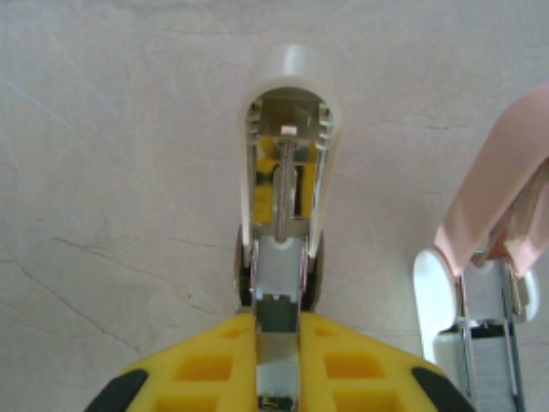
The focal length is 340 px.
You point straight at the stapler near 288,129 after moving 0.002 m to the right and 0.055 m up.
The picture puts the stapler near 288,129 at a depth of 0.074 m.
